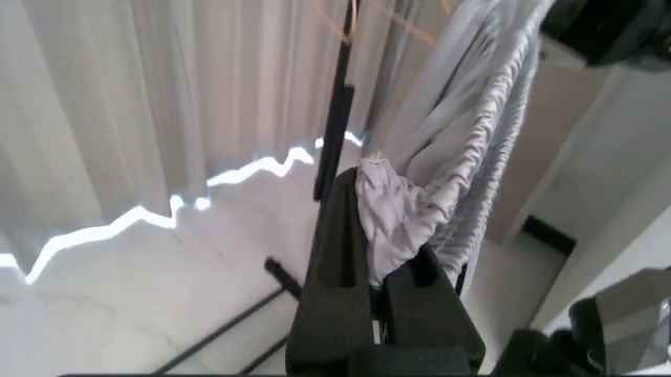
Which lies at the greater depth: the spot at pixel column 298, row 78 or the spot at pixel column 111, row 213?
The spot at pixel column 298, row 78.
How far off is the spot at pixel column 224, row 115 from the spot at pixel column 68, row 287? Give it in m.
~0.76 meters.
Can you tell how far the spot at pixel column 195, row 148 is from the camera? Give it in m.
~1.25 meters.
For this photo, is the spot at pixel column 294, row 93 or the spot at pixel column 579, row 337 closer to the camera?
The spot at pixel column 579, row 337.
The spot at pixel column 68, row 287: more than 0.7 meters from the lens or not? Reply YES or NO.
YES.
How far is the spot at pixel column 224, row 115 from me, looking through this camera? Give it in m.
~1.33 meters.
